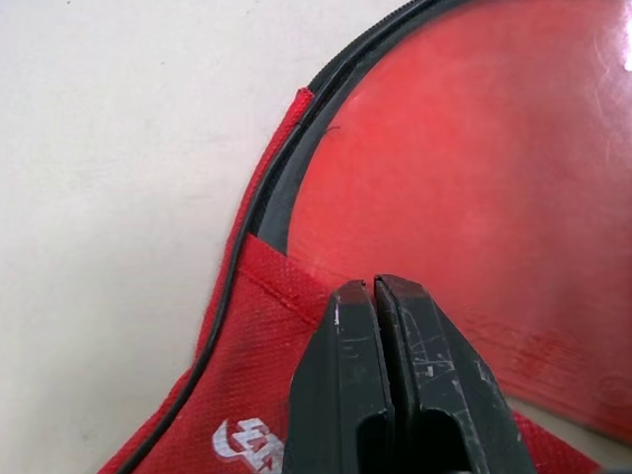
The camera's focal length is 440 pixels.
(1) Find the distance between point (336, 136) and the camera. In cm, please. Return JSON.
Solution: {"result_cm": 12}
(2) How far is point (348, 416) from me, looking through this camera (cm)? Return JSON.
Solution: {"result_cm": 6}
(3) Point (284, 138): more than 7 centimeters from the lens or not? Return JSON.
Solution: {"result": true}
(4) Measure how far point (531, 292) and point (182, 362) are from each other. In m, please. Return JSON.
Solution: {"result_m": 0.08}
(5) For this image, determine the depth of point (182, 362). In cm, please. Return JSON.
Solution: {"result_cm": 11}
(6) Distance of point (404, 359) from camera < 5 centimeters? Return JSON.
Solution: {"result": false}
